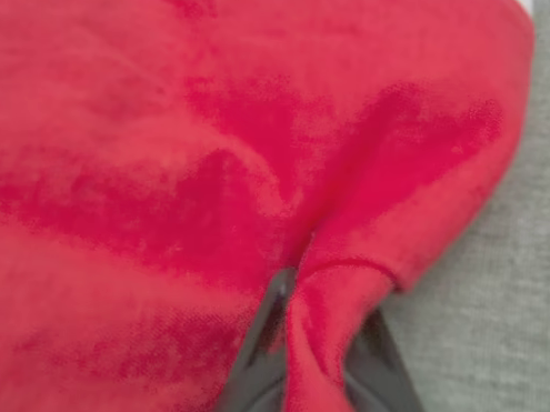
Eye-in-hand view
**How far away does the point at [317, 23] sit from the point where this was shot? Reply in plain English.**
Estimated at 121 mm.

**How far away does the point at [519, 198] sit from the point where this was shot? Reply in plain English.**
Estimated at 102 mm.

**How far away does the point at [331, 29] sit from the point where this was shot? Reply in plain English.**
Estimated at 118 mm.

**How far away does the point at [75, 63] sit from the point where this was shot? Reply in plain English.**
Estimated at 129 mm.

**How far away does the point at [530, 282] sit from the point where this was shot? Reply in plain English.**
Estimated at 89 mm.

